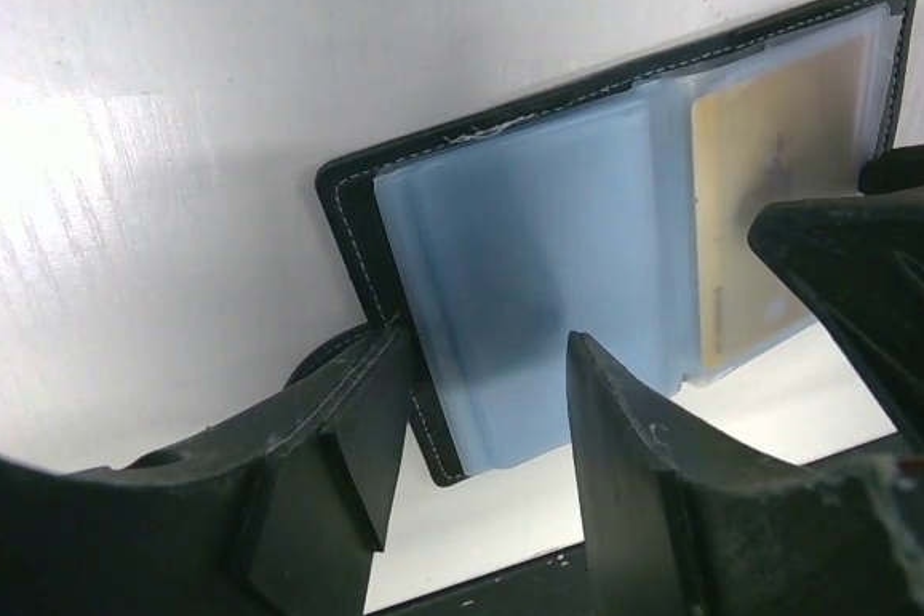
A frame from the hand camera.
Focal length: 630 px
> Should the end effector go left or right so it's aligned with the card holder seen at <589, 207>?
right
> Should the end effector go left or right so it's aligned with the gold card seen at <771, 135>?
right
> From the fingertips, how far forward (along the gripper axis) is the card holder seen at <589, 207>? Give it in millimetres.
roughly 25 millimeters
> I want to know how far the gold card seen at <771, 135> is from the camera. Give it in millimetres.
roughly 161 millimeters
